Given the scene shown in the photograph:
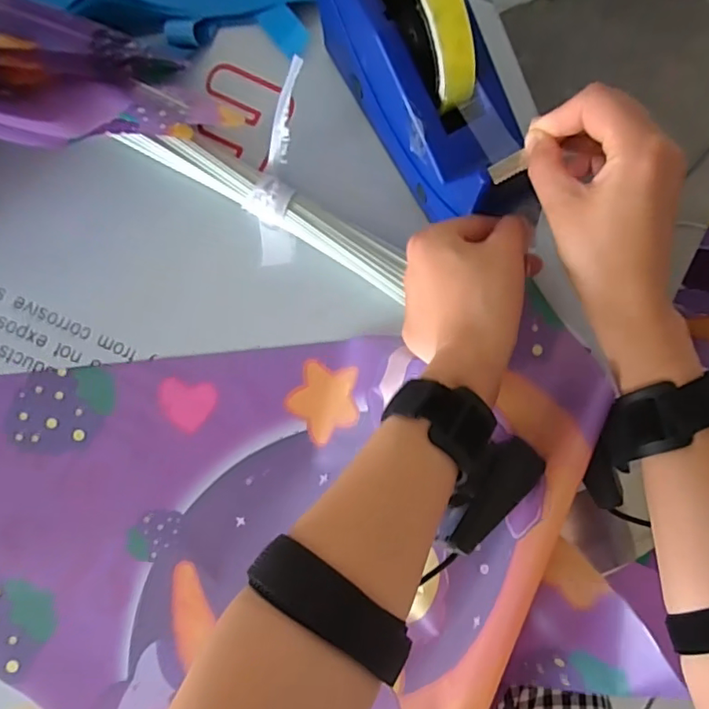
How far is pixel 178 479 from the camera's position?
0.40 meters

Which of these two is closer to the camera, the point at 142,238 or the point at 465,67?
the point at 465,67

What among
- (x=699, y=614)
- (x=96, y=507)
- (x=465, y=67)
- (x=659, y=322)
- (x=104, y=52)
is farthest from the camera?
(x=104, y=52)

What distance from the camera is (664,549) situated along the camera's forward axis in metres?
0.25

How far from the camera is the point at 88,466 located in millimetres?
412

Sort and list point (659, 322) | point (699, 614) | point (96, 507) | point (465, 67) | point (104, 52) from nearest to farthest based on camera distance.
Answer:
point (699, 614) → point (659, 322) → point (465, 67) → point (96, 507) → point (104, 52)

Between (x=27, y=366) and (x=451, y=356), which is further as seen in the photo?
(x=27, y=366)

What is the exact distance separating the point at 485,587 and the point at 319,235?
275mm

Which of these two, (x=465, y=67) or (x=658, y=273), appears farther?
(x=465, y=67)

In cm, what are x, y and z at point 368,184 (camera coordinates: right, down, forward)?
(1.8, -13.8, 48.9)

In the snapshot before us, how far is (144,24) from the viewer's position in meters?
0.47

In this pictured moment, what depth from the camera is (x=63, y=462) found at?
0.41 m

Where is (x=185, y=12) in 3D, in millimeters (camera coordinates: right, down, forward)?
(-117, -244, 472)

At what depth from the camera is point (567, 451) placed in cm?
27.2

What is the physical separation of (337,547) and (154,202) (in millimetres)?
330

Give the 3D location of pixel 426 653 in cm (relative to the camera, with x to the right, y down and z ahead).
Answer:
(4.2, 17.5, 28.6)

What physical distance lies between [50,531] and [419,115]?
1.240 ft

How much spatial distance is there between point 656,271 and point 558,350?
6.8 centimetres

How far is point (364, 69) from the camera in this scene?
1.335 ft

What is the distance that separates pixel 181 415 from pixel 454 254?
0.23 m

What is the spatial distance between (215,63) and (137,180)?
0.360ft

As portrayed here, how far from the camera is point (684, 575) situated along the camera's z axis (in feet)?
0.77

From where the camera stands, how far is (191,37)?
47.1 centimetres
